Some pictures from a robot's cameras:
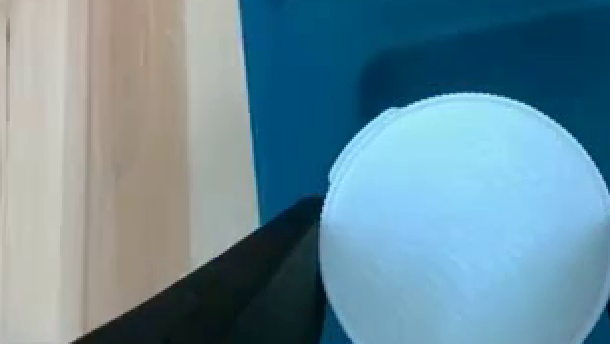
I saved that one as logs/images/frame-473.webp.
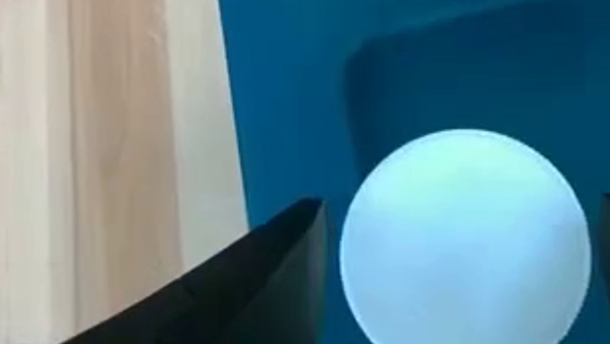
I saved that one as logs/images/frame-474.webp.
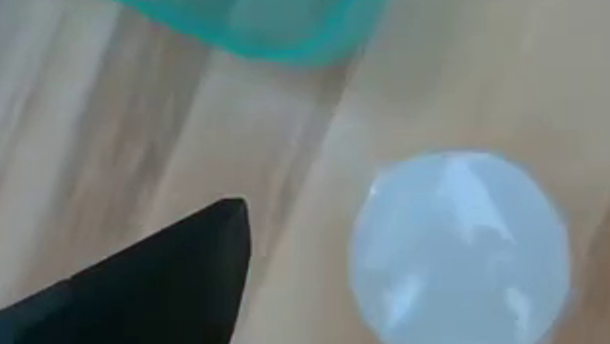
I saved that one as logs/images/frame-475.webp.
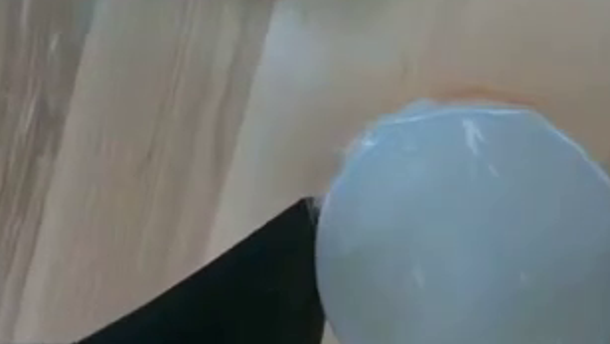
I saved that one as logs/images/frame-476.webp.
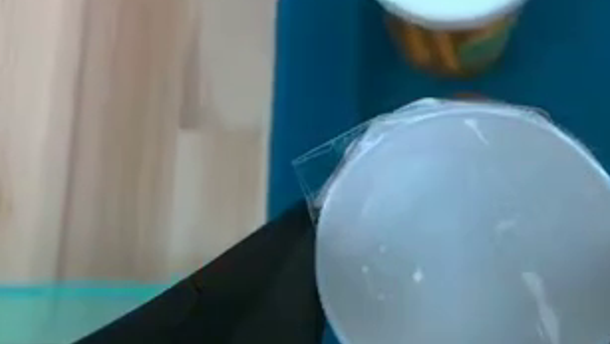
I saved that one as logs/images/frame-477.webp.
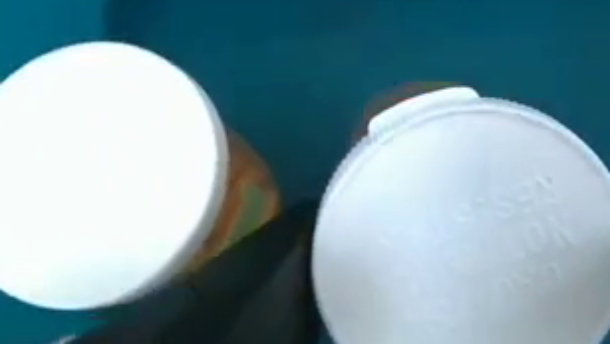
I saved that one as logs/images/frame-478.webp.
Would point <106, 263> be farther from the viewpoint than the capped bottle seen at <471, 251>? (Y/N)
Y.
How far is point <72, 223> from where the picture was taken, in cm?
11.3cm.
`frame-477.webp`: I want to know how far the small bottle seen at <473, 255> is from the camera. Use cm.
8.8cm.
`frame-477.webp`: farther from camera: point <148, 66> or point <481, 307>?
Point <148, 66>.
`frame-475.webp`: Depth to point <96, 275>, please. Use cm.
8.3cm.
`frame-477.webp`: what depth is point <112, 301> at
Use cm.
21.1cm.
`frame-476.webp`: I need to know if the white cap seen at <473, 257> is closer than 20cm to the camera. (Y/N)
Y.
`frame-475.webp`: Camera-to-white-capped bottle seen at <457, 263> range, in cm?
13.3cm.
